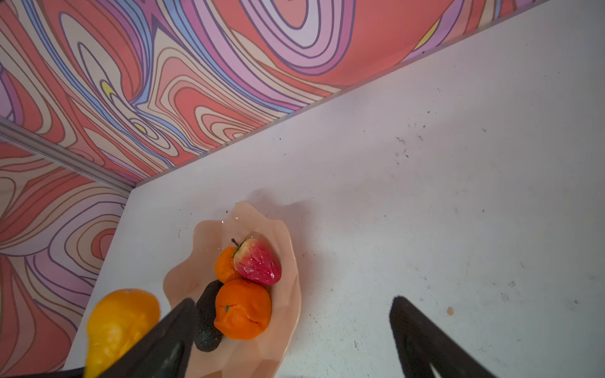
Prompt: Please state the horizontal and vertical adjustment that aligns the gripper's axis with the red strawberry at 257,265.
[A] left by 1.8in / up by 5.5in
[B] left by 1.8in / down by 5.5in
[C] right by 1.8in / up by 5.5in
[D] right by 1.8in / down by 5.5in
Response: [B]

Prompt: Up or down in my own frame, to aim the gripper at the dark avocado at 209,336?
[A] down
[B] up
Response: [A]

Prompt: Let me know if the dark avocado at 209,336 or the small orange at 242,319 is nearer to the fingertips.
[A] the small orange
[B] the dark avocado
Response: [A]

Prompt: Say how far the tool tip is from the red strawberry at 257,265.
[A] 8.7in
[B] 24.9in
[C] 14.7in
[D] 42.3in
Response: [A]

